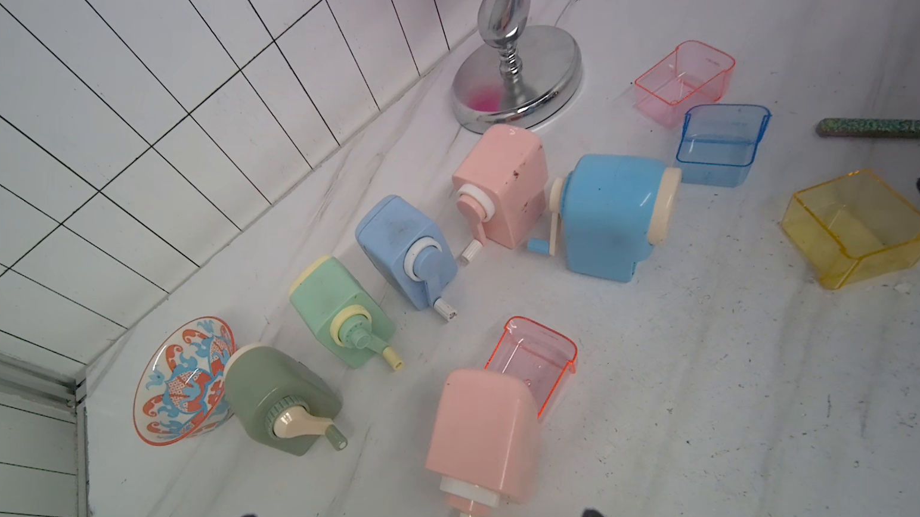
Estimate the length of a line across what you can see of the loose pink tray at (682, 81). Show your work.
True size ~ 9.3 cm
Edge pixels: (646, 116), (724, 52)
Apparent size = sqrt((724 - 646)**2 + (116 - 52)**2) = 101 px
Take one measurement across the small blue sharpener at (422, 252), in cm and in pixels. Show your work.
True size ~ 5.7 cm
Edge pixels: (391, 284), (442, 233)
Apparent size = sqrt((442 - 391)**2 + (284 - 233)**2) = 72 px
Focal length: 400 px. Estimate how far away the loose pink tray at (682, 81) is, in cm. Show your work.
Distance from the camera = focal length * true size / apparent size = 400 * 9.3 / 101 = 36.8 cm
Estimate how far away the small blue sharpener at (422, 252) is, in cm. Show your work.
Distance from the camera = focal length * true size / apparent size = 400 * 5.7 / 72 = 31.7 cm
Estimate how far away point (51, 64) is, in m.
0.384
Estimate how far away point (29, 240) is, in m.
0.454
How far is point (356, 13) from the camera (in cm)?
49.4
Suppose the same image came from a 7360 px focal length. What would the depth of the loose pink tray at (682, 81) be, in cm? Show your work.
Distance from the camera = focal length * true size / apparent size = 7360 * 9.3 / 101 = 677.7 cm
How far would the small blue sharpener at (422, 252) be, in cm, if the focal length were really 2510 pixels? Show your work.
Distance from the camera = focal length * true size / apparent size = 2510 * 5.7 / 72 = 198.7 cm
